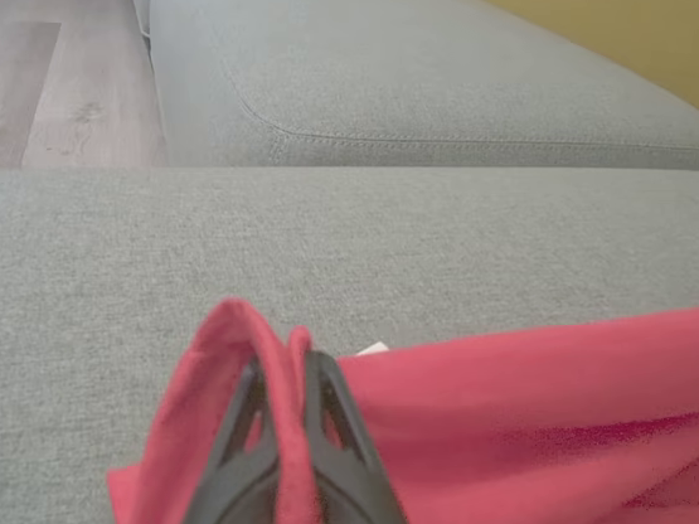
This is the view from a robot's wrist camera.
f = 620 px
Would you say the spot at pixel (595, 227) sits under 21 cm away from the camera?
[1] No [2] Yes
[1]
Would you say the spot at pixel (460, 224) sits under 16 cm away from the camera?
[1] No [2] Yes
[1]
Would you say the spot at pixel (329, 454) sits under 19 cm away from the camera?
[1] No [2] Yes
[2]
Would you say the spot at pixel (215, 29) sits under 200 cm away from the camera?
[1] No [2] Yes
[2]
Would you say the spot at pixel (469, 125) sits under 120 cm away from the camera?
[1] Yes [2] No
[1]
Would you say the spot at pixel (398, 53) sits under 30 cm away from the camera?
[1] No [2] Yes
[1]
